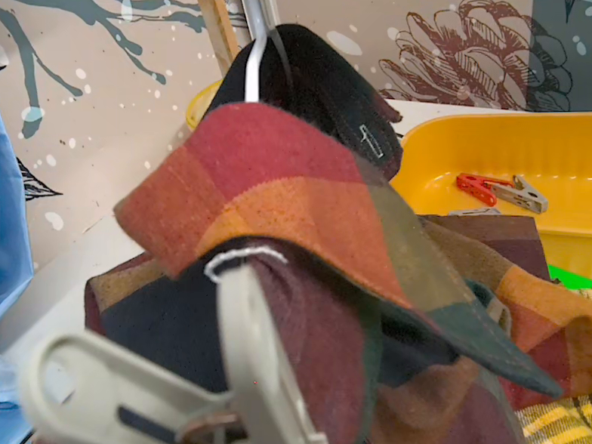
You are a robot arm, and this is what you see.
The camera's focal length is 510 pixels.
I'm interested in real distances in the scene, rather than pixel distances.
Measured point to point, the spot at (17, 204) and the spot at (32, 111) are 27 cm apart.
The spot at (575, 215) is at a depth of 50 cm.
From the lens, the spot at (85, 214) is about 72 cm away.
